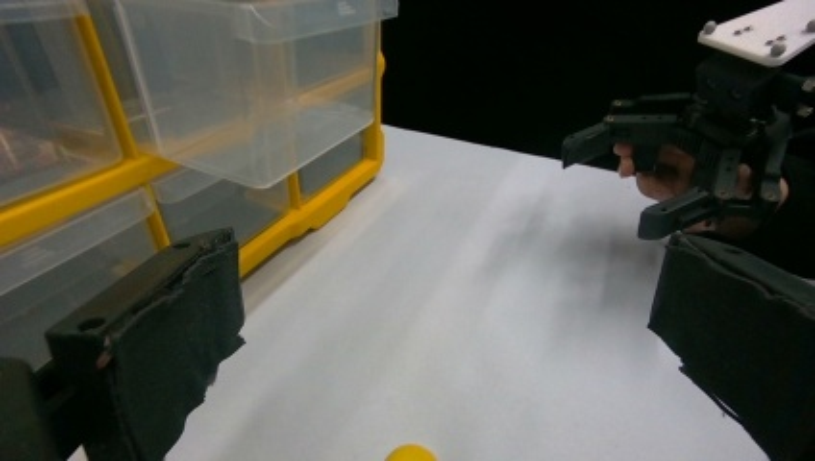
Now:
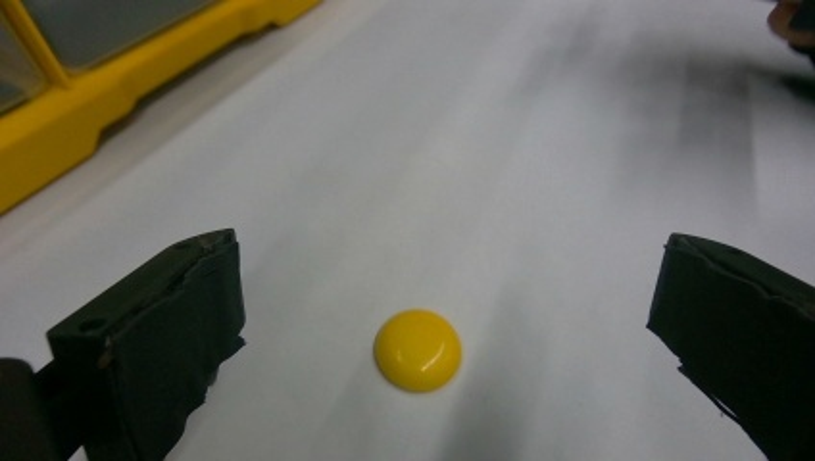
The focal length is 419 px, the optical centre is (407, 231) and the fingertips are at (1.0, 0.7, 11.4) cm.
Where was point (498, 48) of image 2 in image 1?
[472, 236]
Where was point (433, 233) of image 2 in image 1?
[421, 386]
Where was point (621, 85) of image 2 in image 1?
[561, 261]
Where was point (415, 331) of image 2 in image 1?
[408, 460]
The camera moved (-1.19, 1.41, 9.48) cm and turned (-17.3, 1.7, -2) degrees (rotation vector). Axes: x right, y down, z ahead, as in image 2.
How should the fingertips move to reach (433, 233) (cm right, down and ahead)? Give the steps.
Same point in image 1: (421, 386)
Lens distortion: small
Corrected for the turn = (421, 386) rotated by (17.3, -1.7, 2) degrees = (405, 253)
Parallax in x = 405 − 433 = -28 px
Pixels from centre = 405 − 407 = -2 px
Depth = (focal length × move right − pixels from centre × move ahead) / parallax = (419 × (-1.19) − (-2) × 9.48) / (-28) = (-498.61 − (-18.96)) / (-28) = -479.65 / (-28) = 17.1 cm
Right of the camera = (x − centre x) × depth / focal length = (433 − 407) × 17.1 / 419 = 1.1 cm
Down from the camera = (y − centre y) × depth / focal length = (233 − 231) × 17.1 / 419 = 0.1 cm
From the fingertips = (right, down, depth) − fingertips = (1.1, 0.1, 17.1) − (1.0, 0.7, 11.4) = (0.1, -0.6, 5.7) cm
Between the fingers? no
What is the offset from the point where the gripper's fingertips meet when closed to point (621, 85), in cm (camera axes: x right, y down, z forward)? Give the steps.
Same point in image 1: (561, 261)
Lens distortion: small
Corrected for the turn = (561, 261) rotated by (17.3, -1.7, 2) degrees = (551, 138)
Parallax in x = 551 − 621 = -70 px
Pixels from centre = 551 − 407 = 144 px
Depth = (focal length × move right − pixels from centre × move ahead) / parallax = (419 × (-1.19) − 144 × 9.48) / (-70) = (-498.61 − 1365.12) / (-70) = -1863.73 / (-70) = 26.6 cm
Right of the camera ≈ 13.7 cm
Down from the camera ≈ -9.4 cm
From the fingertips = (right, down, depth) − fingertips = (13.7, -9.4, 26.6) − (1.0, 0.7, 11.4) = (12.7, -10.1, 15.2) cm
Between the fingers? no
